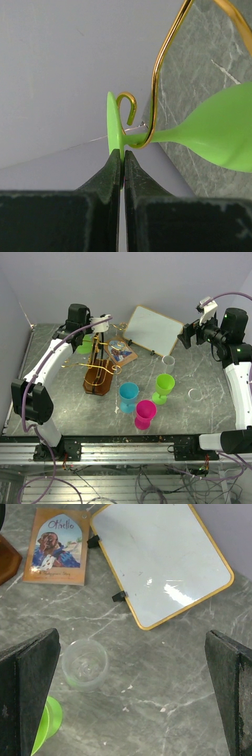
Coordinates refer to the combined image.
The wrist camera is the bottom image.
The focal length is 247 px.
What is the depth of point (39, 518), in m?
0.58
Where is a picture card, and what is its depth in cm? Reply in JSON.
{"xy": [56, 546], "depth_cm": 55.8}
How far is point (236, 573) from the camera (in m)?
0.63
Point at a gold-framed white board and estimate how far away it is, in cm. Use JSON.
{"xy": [162, 549], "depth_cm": 50.4}
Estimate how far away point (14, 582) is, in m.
0.52
